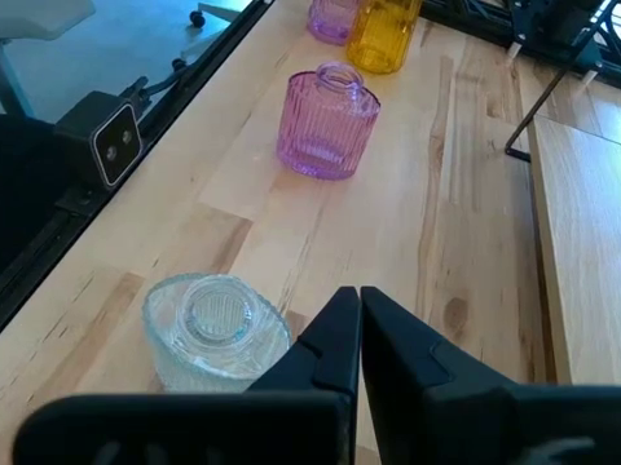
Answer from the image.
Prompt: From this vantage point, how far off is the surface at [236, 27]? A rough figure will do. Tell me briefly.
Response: 461 millimeters from the camera.

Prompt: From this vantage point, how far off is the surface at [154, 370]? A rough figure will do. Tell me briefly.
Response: 230 millimeters from the camera.

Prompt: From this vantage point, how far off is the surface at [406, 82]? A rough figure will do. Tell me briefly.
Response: 462 millimeters from the camera.

